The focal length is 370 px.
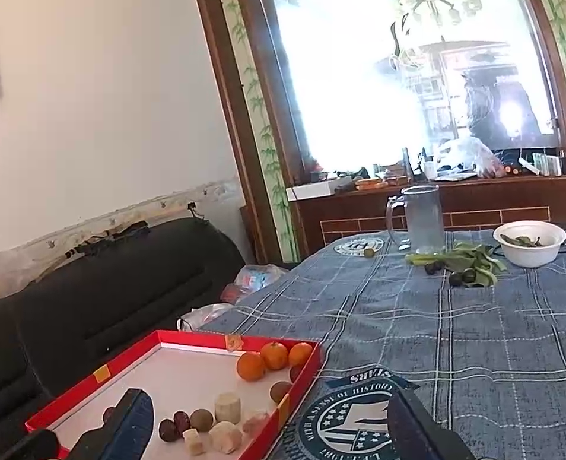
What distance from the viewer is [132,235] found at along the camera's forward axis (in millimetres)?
1371

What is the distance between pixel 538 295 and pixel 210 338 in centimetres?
49.1

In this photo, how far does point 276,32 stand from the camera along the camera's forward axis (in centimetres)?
166.2

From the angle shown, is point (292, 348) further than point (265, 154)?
No

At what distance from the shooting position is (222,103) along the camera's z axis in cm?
178.6

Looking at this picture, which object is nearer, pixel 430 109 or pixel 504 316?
pixel 504 316

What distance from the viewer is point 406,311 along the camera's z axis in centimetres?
50.0

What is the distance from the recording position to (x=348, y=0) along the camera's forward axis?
142.8cm

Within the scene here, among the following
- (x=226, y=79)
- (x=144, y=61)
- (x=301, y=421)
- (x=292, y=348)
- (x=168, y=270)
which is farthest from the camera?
(x=226, y=79)

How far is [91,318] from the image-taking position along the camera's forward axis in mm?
1016

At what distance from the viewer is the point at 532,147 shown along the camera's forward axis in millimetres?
1196

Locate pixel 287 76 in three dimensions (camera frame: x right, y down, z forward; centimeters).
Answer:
(2.7, -77.4, 171.6)

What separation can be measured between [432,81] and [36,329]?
169.2cm

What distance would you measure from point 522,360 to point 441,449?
1.131 feet

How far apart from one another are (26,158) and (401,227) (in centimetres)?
145.1

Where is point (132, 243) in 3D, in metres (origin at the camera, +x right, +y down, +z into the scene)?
(-0.572, 0.038, 1.314)

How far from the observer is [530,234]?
1.990 feet

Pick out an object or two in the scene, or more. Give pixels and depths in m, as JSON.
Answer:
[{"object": "jug", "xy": [421, 217], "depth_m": 0.703}, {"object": "table", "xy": [541, 398], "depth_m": 0.251}]
